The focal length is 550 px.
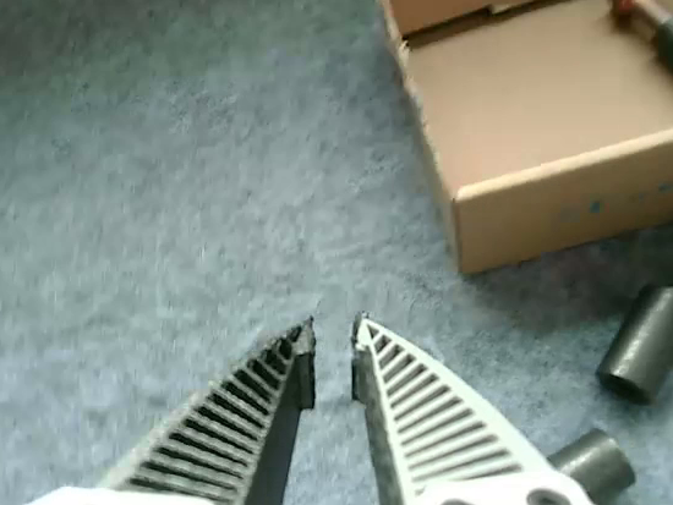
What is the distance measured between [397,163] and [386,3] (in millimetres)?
65

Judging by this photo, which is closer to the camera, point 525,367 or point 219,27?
point 525,367

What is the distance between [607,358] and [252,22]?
0.257 meters

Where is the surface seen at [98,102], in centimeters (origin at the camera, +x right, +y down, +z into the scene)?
(-13.7, -8.6, 32.0)

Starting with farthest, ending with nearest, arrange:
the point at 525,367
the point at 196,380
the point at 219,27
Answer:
the point at 219,27 → the point at 196,380 → the point at 525,367

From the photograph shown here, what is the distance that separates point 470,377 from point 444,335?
1.8 cm

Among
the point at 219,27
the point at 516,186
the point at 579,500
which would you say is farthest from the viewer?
the point at 219,27

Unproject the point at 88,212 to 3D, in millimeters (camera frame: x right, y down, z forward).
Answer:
(-125, -20, 281)

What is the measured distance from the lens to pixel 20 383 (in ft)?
0.795

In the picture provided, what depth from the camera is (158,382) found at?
225mm

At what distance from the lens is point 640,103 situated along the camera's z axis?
0.225 meters

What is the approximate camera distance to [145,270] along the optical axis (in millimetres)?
254

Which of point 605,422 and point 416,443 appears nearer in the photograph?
point 416,443

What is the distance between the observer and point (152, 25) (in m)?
0.342

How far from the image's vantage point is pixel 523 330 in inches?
7.71

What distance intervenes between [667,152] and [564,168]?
31 millimetres

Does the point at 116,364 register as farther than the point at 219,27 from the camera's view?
No

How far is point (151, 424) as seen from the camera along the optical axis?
21.7 centimetres

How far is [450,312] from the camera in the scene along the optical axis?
0.676 ft

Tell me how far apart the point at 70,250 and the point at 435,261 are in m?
0.177

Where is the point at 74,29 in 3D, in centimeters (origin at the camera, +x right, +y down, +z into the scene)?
(-17.0, -14.5, 36.2)

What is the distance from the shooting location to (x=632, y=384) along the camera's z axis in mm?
166

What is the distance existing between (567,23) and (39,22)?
1.100ft
